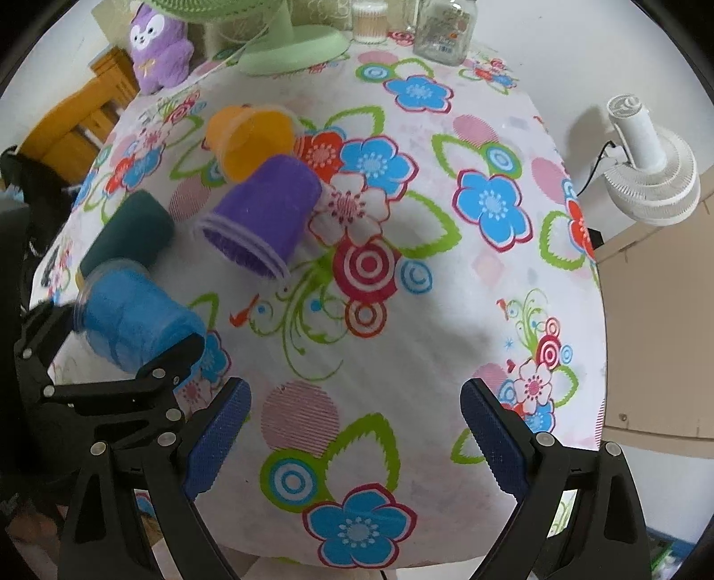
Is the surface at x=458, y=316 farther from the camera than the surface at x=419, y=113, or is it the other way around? surface at x=419, y=113
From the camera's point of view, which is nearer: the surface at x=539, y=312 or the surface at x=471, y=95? surface at x=539, y=312
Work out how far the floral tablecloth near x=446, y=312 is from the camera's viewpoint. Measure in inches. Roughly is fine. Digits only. 8
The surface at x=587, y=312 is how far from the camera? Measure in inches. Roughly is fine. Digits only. 7
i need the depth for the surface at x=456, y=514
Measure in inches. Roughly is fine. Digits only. 6
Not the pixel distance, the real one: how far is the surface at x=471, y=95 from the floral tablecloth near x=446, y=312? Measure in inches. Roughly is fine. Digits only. 11
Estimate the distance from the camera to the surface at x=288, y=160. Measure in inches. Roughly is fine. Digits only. 7
